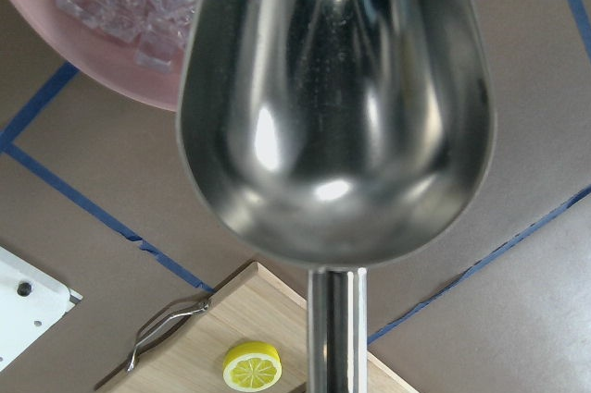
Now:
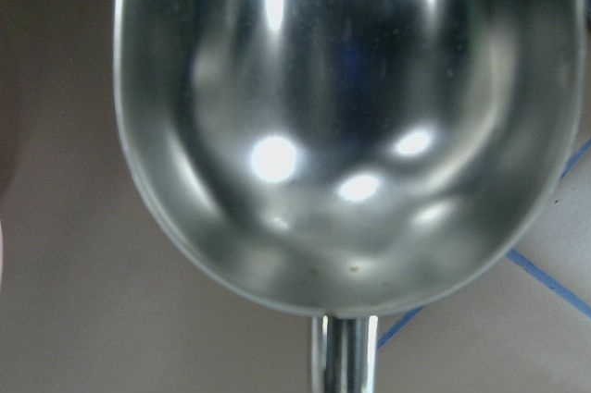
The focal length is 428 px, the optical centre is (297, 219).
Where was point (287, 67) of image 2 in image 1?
out of view
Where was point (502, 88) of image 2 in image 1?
out of view
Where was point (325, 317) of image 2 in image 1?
moved
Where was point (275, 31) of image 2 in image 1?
out of view
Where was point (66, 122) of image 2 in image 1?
out of view
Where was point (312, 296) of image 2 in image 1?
moved
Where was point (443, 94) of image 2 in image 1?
out of view
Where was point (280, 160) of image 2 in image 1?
out of view
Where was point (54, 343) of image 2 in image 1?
hidden
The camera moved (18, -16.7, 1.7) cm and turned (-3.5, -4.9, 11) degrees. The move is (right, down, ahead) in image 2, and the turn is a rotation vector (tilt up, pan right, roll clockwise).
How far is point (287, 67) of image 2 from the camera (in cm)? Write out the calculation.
Match in image 1: out of view, so can't triangulate
Depth by eye ≈ 12.0 cm
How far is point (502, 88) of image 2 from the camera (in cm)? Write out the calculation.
Match in image 1: out of view, so can't triangulate
Depth by eye ≈ 12.2 cm
